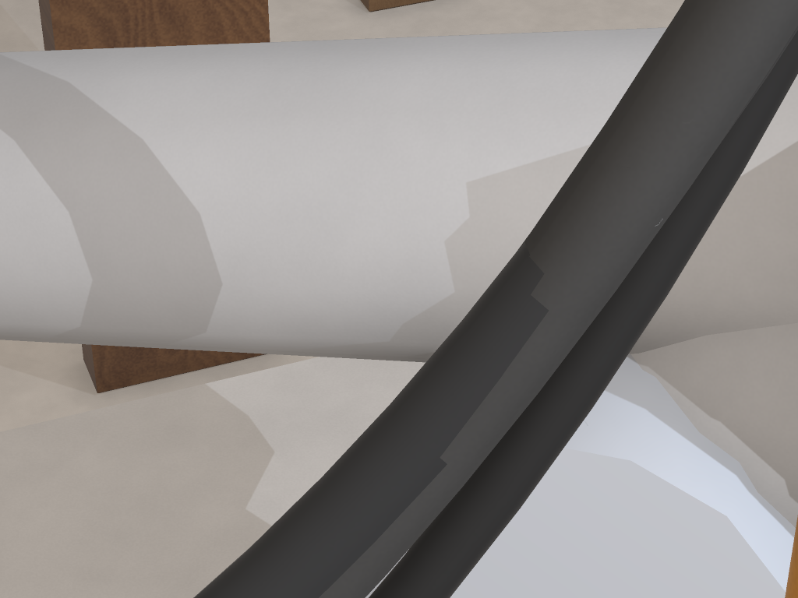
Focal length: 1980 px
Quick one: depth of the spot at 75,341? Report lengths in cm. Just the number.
52.3

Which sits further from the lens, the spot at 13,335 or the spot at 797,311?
spot at 13,335

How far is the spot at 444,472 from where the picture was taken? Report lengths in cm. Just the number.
26.2

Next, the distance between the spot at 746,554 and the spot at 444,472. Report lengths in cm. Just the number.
16.4

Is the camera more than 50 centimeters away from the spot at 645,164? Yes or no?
no

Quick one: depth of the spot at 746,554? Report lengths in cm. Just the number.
41.0

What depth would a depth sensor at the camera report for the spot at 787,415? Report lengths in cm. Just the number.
40.9

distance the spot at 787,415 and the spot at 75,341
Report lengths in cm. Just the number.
20.1

